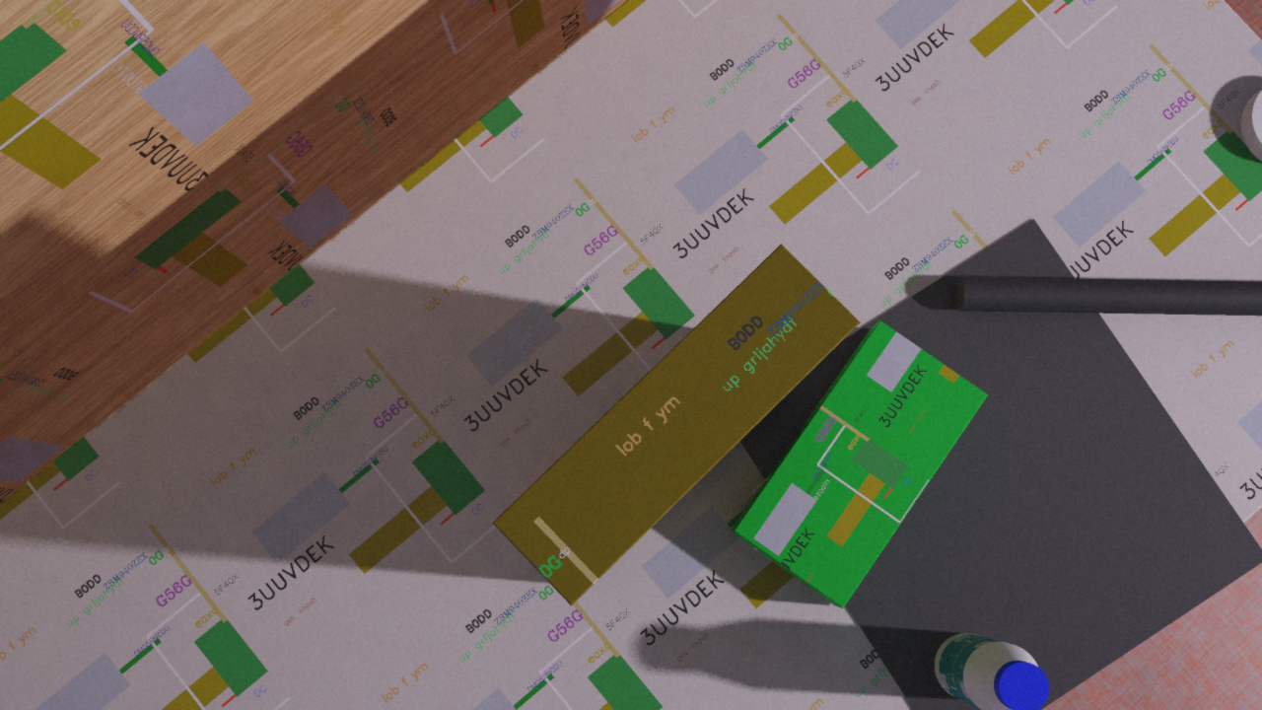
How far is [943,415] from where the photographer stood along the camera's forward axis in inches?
37.66

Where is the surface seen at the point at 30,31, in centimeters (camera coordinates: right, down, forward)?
(-35.2, -19.0, 81.1)

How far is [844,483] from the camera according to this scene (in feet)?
3.118

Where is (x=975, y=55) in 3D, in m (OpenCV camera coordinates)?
(0.257, -0.224, 1.035)

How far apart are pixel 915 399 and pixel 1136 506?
0.183m

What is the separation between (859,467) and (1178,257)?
0.292 meters

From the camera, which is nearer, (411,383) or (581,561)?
(581,561)

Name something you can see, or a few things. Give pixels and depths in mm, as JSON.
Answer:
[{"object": "bottle", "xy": [990, 674], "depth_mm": 853}]

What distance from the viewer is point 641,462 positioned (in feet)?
2.245

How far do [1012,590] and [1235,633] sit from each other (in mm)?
833

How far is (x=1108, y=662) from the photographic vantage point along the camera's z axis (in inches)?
38.30

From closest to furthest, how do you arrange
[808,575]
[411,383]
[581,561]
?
[581,561] < [808,575] < [411,383]

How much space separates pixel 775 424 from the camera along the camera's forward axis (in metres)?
0.996

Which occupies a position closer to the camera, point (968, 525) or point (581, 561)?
point (581, 561)

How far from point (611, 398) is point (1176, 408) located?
40.8cm

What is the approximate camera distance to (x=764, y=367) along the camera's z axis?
69.0cm

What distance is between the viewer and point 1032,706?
2.718 feet

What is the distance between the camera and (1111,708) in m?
1.646
